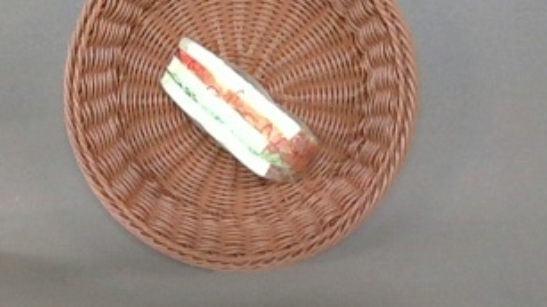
Locate the sandwich and estimate the distance from the camera (centimetres).
Answer: (237, 107), 53.1 centimetres
Can you see the round reddish-brown wicker basket?
Answer: yep
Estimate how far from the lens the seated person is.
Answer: I can't spot any seated person.
